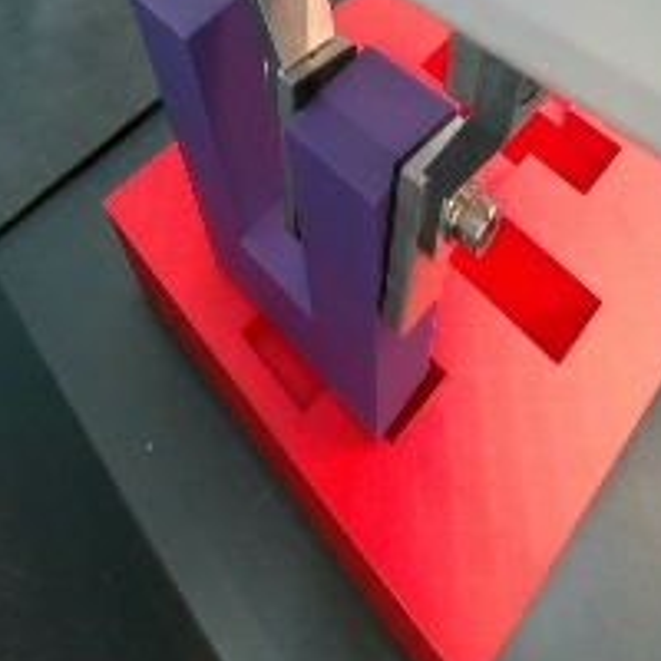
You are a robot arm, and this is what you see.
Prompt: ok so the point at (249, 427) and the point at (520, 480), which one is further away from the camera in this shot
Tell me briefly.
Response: The point at (249, 427), I'd say.

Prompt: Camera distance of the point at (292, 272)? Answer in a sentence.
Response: That's 193 millimeters.

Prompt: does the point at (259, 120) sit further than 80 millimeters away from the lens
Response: Yes

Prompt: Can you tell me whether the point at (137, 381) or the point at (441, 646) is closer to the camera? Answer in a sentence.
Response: The point at (441, 646) is the nearer one.

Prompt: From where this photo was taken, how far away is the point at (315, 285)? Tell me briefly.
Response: 166 millimeters or so.

